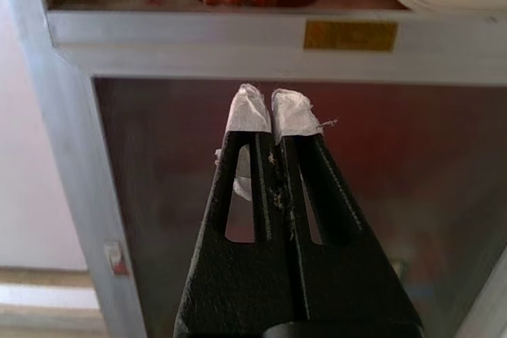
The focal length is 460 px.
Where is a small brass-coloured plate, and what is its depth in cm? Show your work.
Position in the image: (350, 34)
Edges: (304, 34), (398, 35)
Span in the image = √((398 - 304)² + (35 - 34)²) = 94 px
Actual span ≈ 9.6 cm
Distance from the camera = focal length × actual span / span in the image = 460 × 9.6 / 94 = 47.0 cm
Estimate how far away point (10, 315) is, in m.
1.198
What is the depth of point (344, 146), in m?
0.552
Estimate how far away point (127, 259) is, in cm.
70.5
